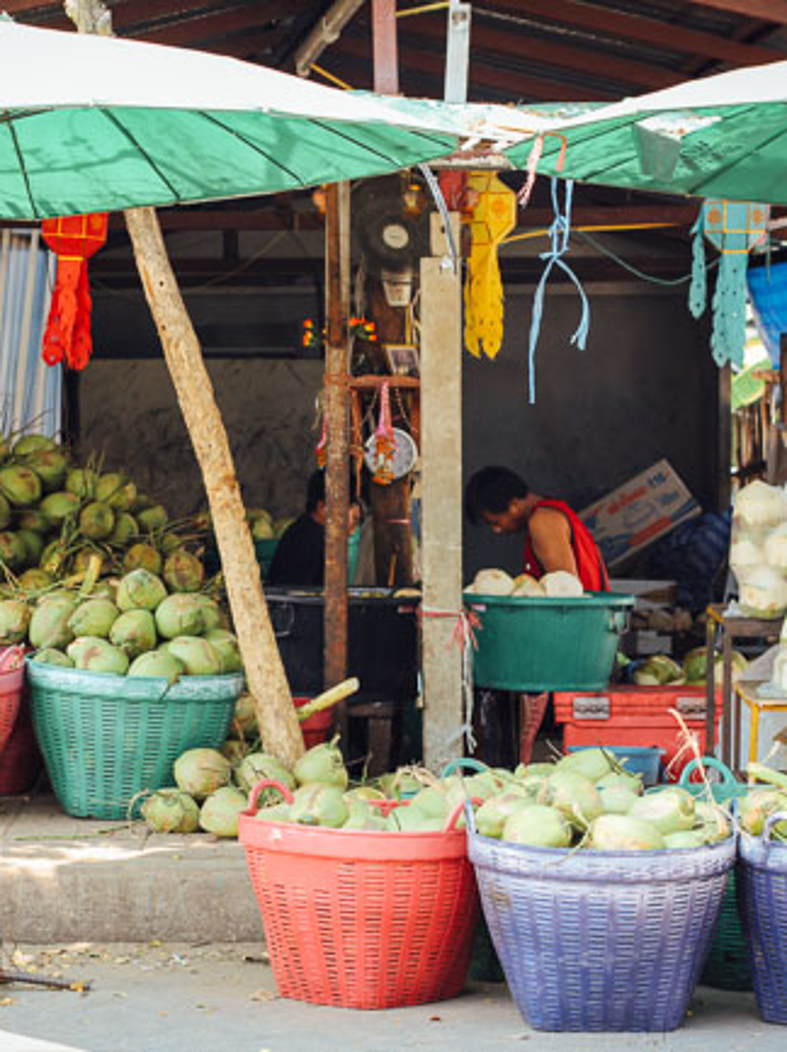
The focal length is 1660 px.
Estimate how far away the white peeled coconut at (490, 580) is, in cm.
741.0
